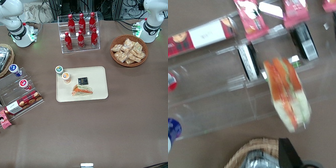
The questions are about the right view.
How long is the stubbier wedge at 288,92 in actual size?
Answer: approx. 148 millimetres
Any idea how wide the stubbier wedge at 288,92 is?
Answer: approx. 50 millimetres
